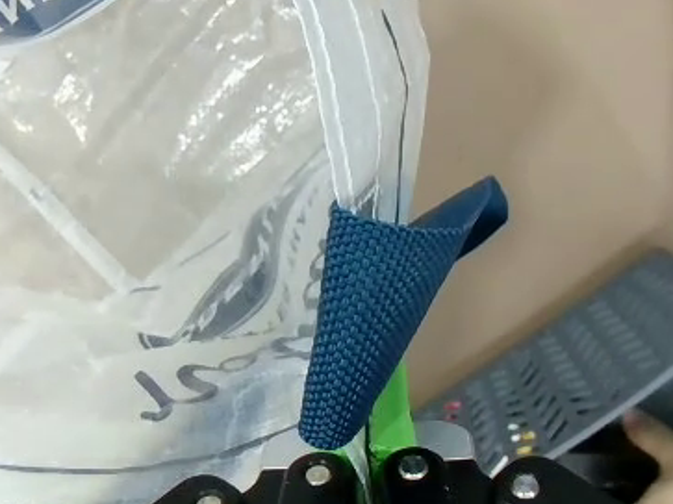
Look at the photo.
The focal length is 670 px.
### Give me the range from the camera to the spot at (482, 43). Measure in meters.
0.36 metres

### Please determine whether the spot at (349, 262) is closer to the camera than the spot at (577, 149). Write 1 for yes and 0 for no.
1

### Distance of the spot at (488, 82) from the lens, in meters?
0.36 metres

